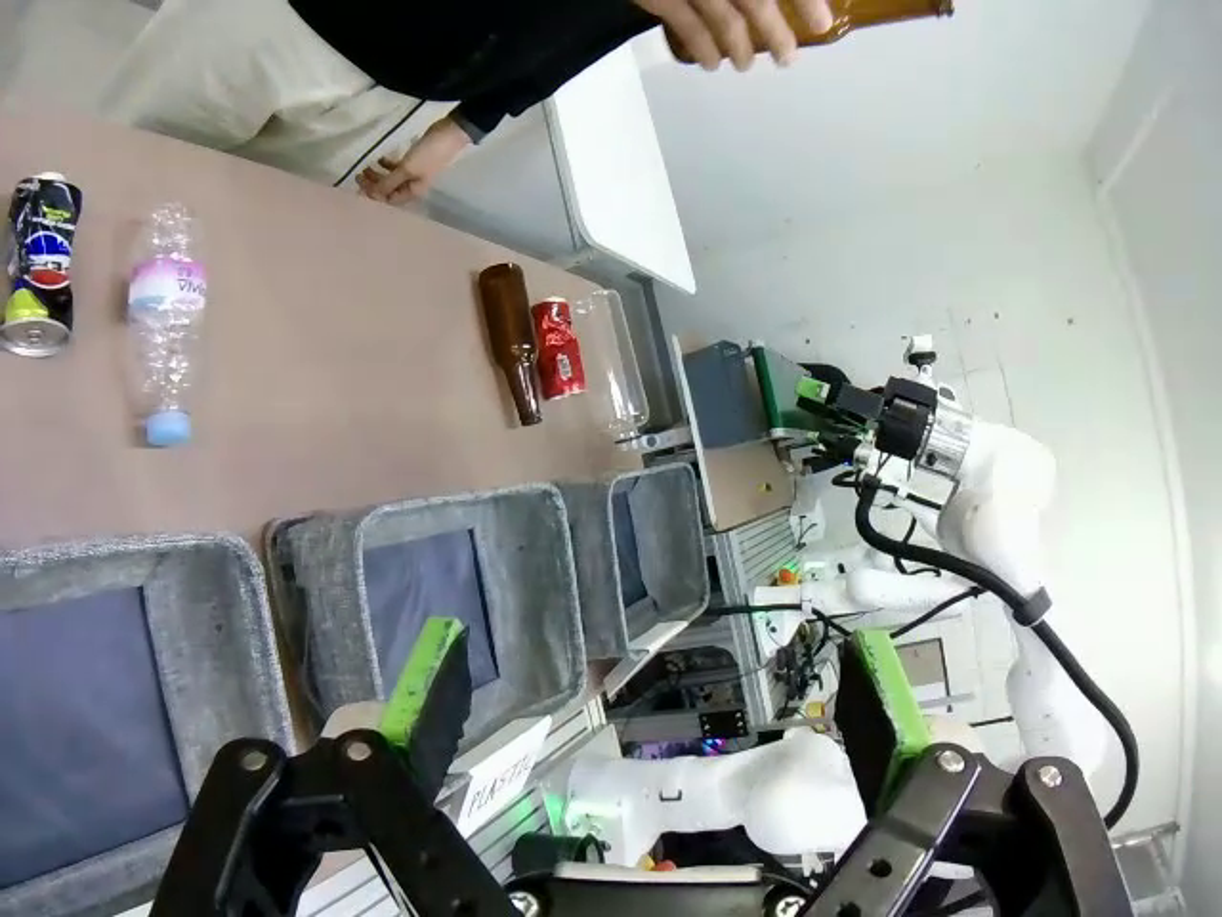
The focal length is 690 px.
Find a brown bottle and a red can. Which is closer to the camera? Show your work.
Brown bottle: pixel (503, 285), depth ≈ 79.7 cm
Red can: pixel (562, 373), depth ≈ 88.3 cm
Depths: 79.7 < 88.3
Closer to the camera: brown bottle
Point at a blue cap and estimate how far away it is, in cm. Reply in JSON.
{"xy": [167, 428], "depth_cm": 39.9}
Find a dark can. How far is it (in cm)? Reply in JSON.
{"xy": [35, 329], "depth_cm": 30.6}
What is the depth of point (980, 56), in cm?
210.1
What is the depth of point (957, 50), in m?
2.082
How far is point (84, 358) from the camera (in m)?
0.369
